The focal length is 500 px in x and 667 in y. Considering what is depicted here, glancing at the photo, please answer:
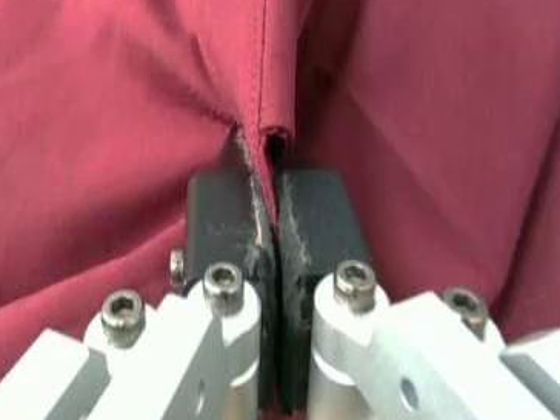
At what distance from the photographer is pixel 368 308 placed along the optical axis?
9.2 centimetres

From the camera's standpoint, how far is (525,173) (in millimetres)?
176

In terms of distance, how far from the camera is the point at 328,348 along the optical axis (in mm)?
92

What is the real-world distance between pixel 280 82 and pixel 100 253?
8.4 cm

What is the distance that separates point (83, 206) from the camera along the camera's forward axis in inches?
6.43

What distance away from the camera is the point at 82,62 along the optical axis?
0.562 ft

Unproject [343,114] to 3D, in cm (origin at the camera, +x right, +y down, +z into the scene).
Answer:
(2.0, -2.3, 16.5)

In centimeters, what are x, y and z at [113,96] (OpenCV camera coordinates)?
(-5.8, -2.9, 16.6)

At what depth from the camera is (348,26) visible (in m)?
0.171

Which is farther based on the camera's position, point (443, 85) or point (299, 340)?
point (443, 85)

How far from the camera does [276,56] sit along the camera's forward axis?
0.120 metres

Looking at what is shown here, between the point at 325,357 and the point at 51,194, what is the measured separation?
0.383 ft

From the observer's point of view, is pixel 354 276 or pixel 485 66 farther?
pixel 485 66

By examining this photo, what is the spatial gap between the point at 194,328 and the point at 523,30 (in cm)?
15.4

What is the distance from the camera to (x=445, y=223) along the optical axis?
16.7 centimetres

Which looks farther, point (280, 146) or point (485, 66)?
point (485, 66)

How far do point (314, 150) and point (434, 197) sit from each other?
3.9 centimetres

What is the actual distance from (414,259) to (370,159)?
1.06 inches

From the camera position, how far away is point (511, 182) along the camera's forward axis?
0.174 m

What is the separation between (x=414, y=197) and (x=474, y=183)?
21 millimetres

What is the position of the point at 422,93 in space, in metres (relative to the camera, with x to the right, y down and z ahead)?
(0.046, -0.029, 0.170)
